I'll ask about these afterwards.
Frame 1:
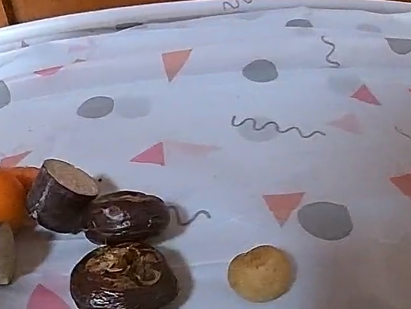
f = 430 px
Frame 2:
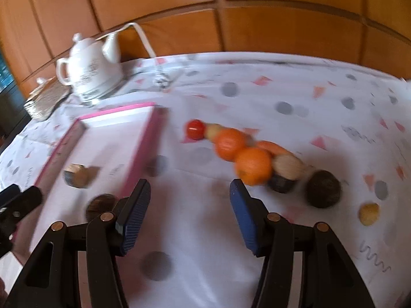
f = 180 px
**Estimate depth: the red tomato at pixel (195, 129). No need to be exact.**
23 cm

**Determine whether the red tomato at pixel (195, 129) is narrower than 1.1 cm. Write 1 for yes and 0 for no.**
0

